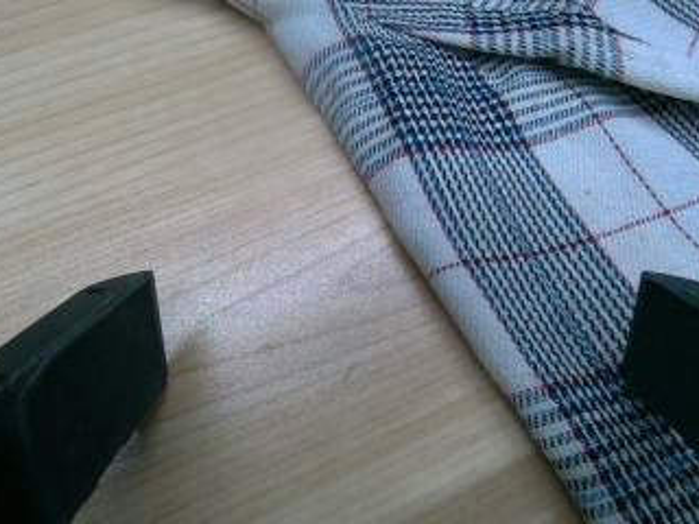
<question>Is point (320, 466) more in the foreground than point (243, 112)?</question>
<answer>yes</answer>
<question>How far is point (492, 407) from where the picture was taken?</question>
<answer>About 96 millimeters.</answer>
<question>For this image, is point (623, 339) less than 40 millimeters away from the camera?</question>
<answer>no</answer>
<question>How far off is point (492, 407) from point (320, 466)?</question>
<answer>They're about 36 millimeters apart.</answer>
